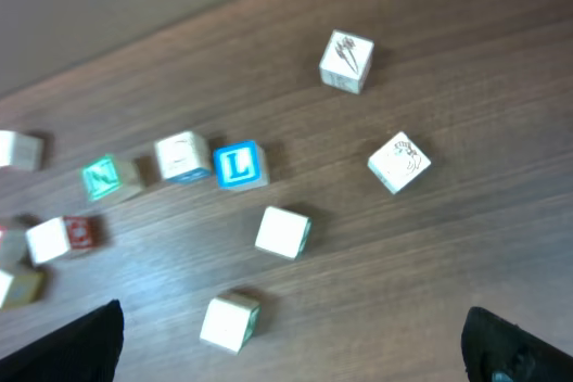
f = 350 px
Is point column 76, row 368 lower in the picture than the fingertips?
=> Yes.
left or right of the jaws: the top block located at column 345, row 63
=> That's right.
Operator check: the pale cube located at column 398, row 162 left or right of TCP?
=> Right, I think.
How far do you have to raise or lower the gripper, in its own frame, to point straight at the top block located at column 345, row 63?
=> A correction of 52 mm up.
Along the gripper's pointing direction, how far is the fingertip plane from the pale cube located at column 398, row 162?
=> 160 mm ahead.
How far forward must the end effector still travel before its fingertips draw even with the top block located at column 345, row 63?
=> Still 202 mm.
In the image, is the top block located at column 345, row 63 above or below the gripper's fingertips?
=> The top block located at column 345, row 63 appears above the gripper's fingertips in the image.
